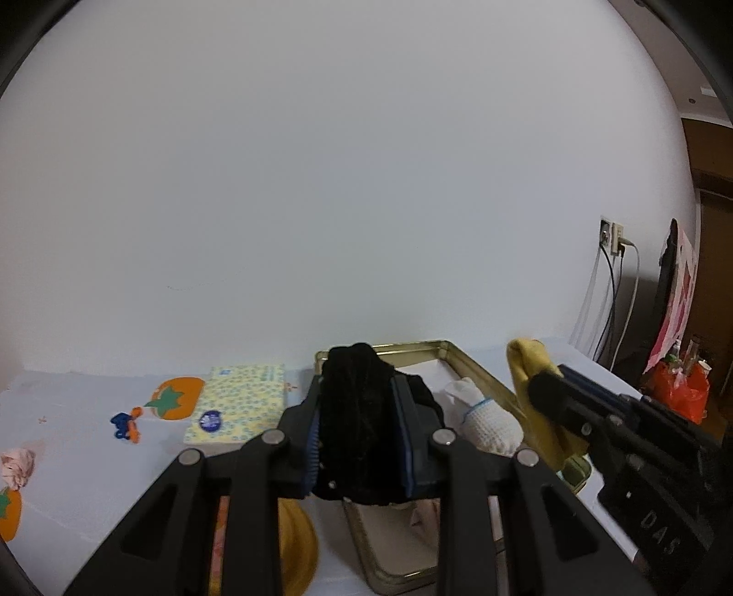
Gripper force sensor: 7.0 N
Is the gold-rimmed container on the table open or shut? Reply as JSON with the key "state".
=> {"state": "open"}
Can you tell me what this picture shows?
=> A robot gripper holds a fuzzy black item above a pale table with a metal tin, a patterned packet, orange cutouts with green leaf shapes and other small things, in front of a plain white wall.
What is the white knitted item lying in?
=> The open metal tin
Estimate how far from the lens the white knitted sock at 485,421 is. A rough figure will do.
=> Around 240 mm.
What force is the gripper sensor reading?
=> The gripper force sensor reads 7.0 N.
